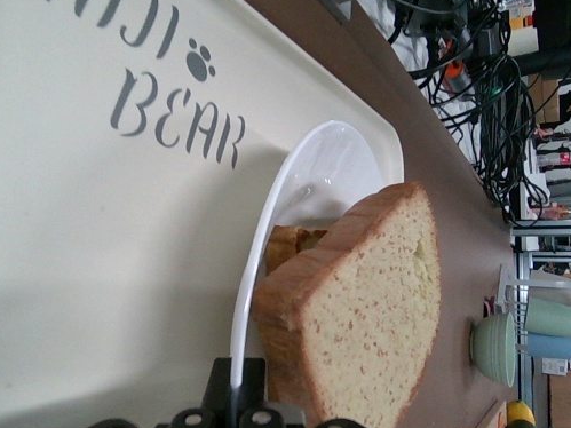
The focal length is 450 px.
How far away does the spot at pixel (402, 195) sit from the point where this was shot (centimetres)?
23.2 centimetres.
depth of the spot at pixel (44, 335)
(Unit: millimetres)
141 millimetres.
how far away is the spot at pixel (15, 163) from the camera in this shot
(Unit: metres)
0.136 metres.
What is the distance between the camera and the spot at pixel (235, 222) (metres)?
0.228 metres.
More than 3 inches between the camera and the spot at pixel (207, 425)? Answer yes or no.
Yes.
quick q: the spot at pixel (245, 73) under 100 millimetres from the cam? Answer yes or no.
No.
